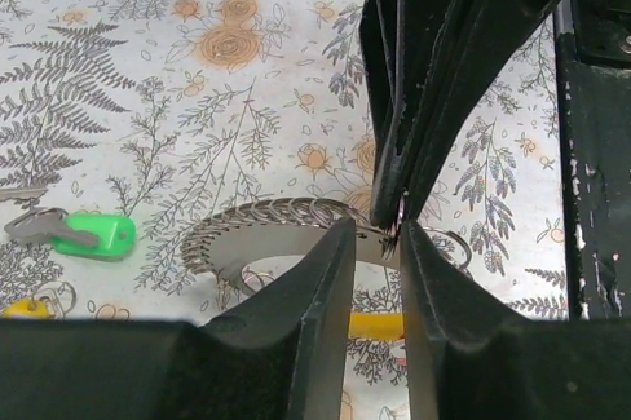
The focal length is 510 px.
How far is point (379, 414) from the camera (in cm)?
22.6
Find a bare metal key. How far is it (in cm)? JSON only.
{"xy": [40, 222], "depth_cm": 26.3}
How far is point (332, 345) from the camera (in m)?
0.089
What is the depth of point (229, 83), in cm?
33.6
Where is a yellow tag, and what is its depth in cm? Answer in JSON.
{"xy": [20, 306], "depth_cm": 23.8}
